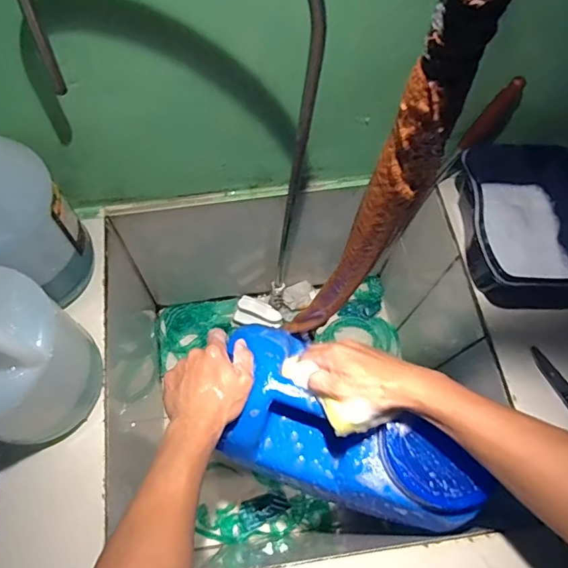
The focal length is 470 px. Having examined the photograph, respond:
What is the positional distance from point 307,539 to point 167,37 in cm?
78.9

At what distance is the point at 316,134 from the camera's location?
621mm

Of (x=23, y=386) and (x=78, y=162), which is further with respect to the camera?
(x=78, y=162)

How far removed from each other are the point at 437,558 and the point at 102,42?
2.075 ft

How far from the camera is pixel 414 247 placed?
0.850m

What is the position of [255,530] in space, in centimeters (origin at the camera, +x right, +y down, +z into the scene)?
(-5.5, 43.6, 82.3)

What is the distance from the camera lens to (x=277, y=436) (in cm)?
55.0

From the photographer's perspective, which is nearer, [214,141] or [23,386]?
[23,386]

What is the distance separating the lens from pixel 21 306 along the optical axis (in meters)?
0.401

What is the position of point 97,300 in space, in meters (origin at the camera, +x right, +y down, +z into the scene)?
(-0.247, 0.021, 0.598)

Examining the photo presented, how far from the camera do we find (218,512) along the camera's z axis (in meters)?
0.826

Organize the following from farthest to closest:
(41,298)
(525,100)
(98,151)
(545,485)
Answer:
(525,100) → (98,151) → (41,298) → (545,485)

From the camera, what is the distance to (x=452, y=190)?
0.706 m

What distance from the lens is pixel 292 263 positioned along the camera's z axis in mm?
943

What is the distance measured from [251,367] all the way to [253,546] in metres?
0.475

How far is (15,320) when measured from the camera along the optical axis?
1.285 ft

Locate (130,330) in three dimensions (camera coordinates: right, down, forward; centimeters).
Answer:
(-31.6, 9.4, 93.1)

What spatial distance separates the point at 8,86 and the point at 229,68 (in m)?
0.236

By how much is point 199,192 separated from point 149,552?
47.9 cm

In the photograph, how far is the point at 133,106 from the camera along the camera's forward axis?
1.718 ft

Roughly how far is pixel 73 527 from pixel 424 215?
0.671m

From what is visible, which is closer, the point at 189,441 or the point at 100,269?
the point at 189,441

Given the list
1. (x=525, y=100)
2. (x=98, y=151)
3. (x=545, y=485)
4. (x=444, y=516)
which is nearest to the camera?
(x=545, y=485)
